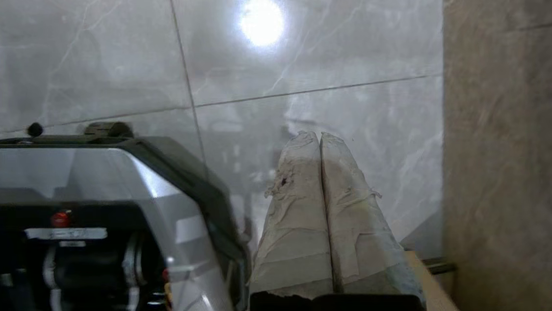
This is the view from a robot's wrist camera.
From where this photo was taken, how far away is the darker stone wall seen at (519,145)? Round it.
=> 19 inches.
Quick one: the surface at (524,296) or the surface at (190,82), which is farther out from the camera?
=> The surface at (190,82).
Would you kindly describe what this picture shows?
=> The picture shows a downward view of a pair of frayed, beige-wrapped gripper fingers over shiny grey tiling, with a brown surface along the right and part of a grey and black machine at the left.
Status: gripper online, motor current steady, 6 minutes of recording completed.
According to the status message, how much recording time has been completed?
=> 6 minutes
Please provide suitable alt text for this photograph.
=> Two worn, wrapped gripper fingers above glossy grey tiles, with a grey and black device at the lower left.
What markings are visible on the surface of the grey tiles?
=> The grey tiles bear faint, pale, marble-like veins.
